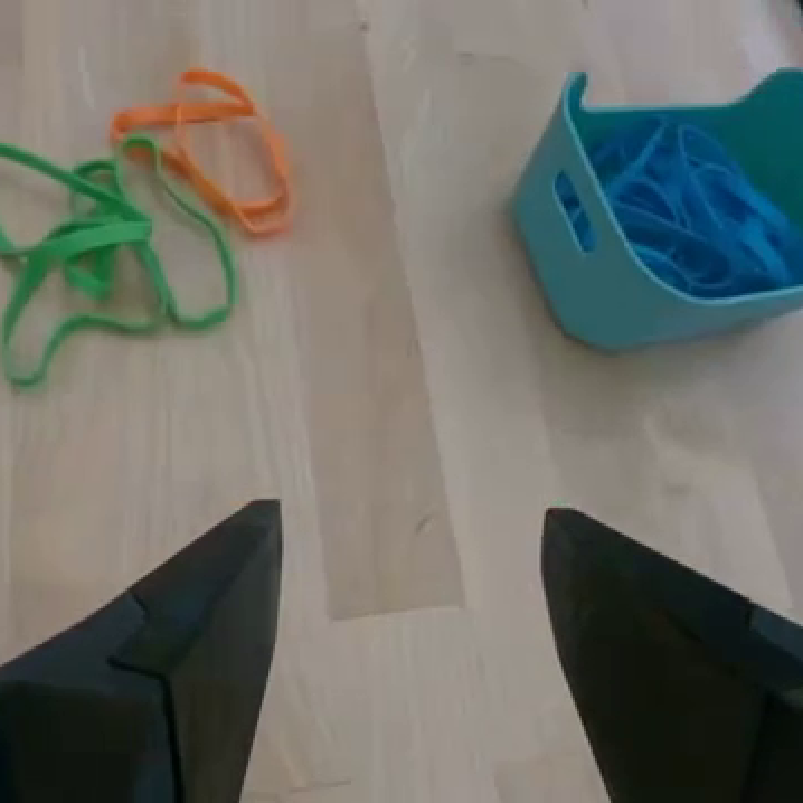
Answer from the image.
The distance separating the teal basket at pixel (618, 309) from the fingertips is 18.4cm.
